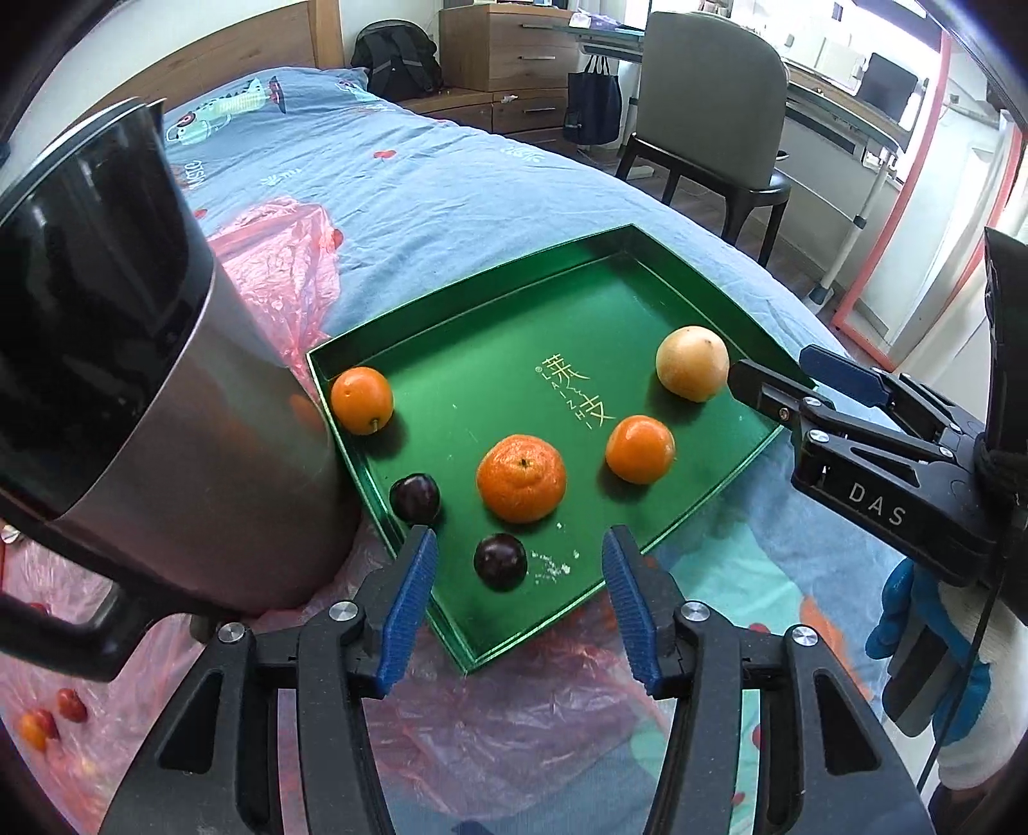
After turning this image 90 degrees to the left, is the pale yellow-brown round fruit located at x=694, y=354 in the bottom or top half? Top.
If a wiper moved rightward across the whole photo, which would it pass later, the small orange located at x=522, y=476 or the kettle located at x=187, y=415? The small orange.
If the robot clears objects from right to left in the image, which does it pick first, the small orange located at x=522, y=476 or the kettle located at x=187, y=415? The small orange.
